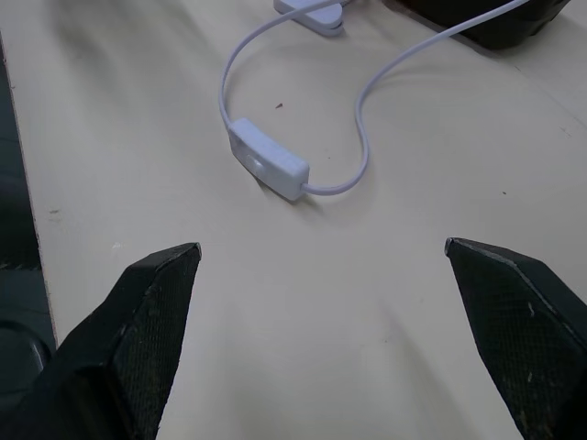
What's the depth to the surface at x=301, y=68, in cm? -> About 28.1 cm
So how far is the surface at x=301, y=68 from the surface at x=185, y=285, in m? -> About 0.236 m
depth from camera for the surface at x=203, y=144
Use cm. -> About 23.2 cm
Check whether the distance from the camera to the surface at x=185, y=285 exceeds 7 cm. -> Yes
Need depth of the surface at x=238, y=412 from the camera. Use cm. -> About 13.6 cm
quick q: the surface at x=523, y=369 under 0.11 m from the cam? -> Yes
